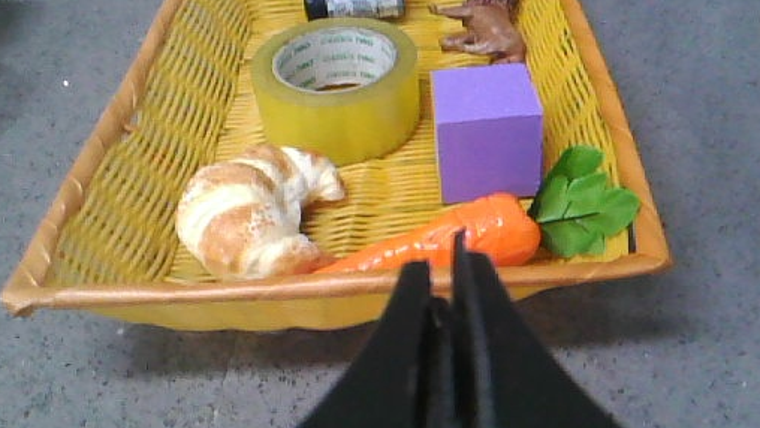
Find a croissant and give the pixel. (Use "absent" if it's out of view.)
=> (256, 207)
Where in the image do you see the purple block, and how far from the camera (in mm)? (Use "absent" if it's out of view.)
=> (486, 130), 411 millimetres
